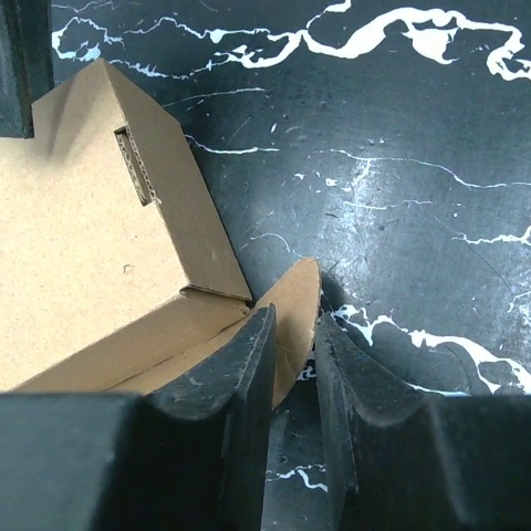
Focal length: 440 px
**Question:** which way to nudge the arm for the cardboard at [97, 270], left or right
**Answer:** Left

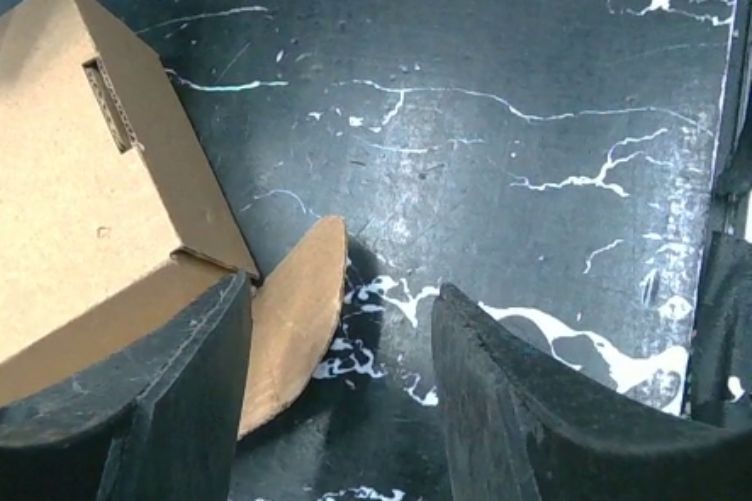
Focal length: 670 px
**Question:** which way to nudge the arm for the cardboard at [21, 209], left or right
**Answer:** Left

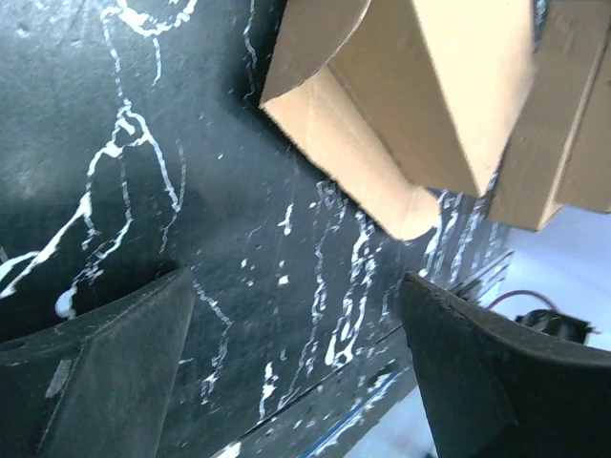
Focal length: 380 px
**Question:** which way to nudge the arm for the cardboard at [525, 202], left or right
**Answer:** Right

